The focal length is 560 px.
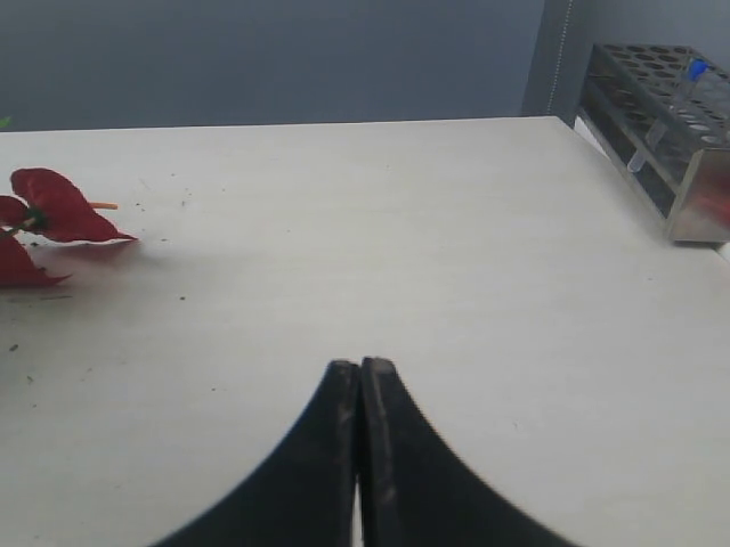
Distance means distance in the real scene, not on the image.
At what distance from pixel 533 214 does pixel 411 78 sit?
0.478 m

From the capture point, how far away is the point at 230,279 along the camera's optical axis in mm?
411

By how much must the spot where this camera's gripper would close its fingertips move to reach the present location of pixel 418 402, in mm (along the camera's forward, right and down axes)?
(204, 32, 57)

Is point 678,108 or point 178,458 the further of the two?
point 678,108

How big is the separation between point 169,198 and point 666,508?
42.6 centimetres

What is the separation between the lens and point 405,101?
91.5 cm

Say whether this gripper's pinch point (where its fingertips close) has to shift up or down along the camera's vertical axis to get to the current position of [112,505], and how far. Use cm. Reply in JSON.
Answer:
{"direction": "down", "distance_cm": 9.2}

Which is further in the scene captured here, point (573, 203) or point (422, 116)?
point (422, 116)

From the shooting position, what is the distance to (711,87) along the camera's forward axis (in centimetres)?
52.2

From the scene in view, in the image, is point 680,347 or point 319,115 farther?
point 319,115

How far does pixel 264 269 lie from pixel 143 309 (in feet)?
0.287

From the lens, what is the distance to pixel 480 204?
502 millimetres

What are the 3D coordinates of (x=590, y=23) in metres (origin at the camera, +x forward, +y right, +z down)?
(0.889, 0.355, -0.354)

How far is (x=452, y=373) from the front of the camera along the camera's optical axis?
34.2 cm

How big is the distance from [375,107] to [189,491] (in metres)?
0.730

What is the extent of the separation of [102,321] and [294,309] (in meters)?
0.126

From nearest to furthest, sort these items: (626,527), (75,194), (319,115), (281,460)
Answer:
(281,460)
(626,527)
(75,194)
(319,115)

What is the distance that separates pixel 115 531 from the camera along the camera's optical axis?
26.3 centimetres

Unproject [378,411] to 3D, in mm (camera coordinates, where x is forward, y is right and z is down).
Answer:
(92, 2, 27)

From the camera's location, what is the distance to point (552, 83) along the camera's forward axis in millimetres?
951

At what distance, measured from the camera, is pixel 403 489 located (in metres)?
0.071

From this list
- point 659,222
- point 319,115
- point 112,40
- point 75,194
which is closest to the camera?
point 75,194

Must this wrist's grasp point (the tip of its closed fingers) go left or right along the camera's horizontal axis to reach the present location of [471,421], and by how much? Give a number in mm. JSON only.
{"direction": "right", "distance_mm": 61}

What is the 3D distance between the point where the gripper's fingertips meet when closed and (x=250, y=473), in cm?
19.5

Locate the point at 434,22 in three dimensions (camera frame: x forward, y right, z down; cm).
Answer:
(85.2, 10.6, -34.2)

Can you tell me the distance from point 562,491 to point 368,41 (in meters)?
0.721

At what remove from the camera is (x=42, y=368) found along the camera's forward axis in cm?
34.1
